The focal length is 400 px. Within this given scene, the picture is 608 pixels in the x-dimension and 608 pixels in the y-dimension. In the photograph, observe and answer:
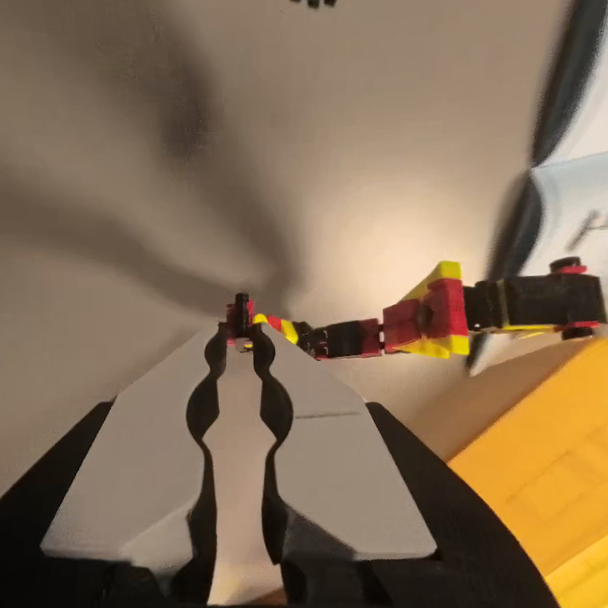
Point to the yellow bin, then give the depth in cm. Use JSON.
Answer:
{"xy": [599, 468], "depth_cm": 28.5}

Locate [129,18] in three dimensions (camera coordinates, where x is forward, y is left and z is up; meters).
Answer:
(0.127, 0.054, 0.084)

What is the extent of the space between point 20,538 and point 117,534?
1.6 cm

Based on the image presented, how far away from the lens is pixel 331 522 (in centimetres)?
6.5

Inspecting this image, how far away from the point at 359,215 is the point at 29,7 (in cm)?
13.7

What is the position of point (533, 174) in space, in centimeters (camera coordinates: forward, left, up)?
(22.8, -10.7, 5.9)

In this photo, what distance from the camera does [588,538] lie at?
26.3cm

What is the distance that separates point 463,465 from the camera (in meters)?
0.340

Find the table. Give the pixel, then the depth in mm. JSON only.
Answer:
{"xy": [24, 93], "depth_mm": 121}

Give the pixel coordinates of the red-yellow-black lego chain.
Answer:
(430, 324)

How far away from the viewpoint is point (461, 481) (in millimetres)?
77

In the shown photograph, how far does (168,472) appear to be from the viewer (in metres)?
0.070

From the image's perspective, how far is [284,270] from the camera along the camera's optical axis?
193mm

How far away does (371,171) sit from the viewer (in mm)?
189

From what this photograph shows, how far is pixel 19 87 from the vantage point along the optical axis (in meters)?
0.120

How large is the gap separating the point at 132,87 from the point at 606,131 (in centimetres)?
21.3
